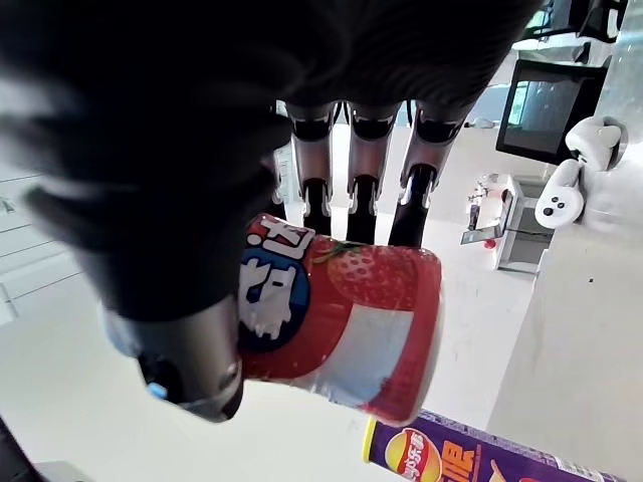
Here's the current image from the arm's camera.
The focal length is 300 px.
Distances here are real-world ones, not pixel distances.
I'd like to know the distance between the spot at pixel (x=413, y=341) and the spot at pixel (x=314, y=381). 30 millimeters.
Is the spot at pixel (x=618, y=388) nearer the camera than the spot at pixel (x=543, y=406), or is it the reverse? The spot at pixel (x=618, y=388).
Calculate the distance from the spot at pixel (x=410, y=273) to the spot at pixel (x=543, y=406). 455 millimeters.
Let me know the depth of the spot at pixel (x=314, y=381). 88 millimeters.
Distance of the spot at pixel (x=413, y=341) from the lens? 85 millimeters.
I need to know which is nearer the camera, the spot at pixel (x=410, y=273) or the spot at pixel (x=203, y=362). The spot at pixel (x=203, y=362).
